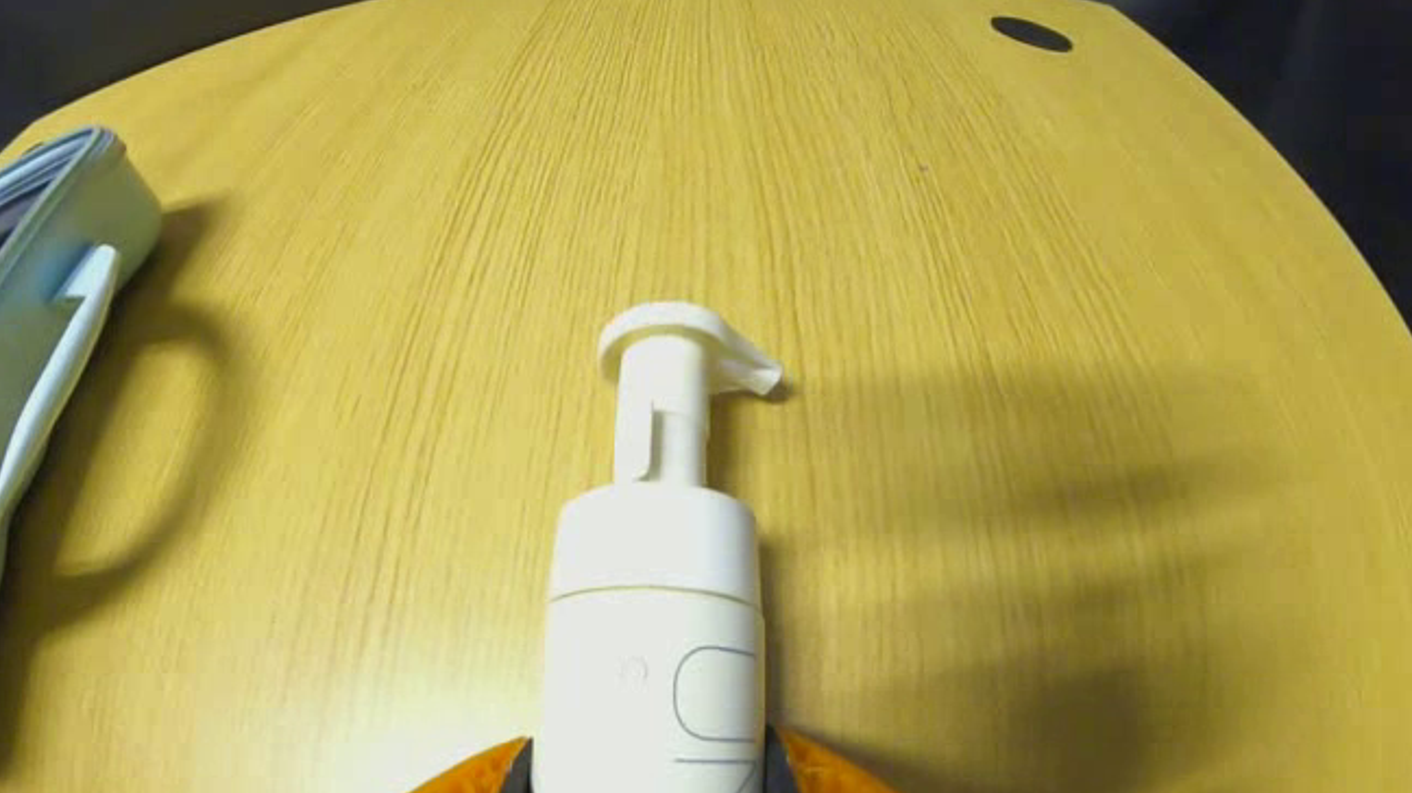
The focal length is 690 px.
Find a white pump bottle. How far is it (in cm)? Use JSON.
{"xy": [652, 706], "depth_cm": 11.8}
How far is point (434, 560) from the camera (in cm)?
16.9
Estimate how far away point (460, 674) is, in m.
0.154
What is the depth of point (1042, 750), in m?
0.130
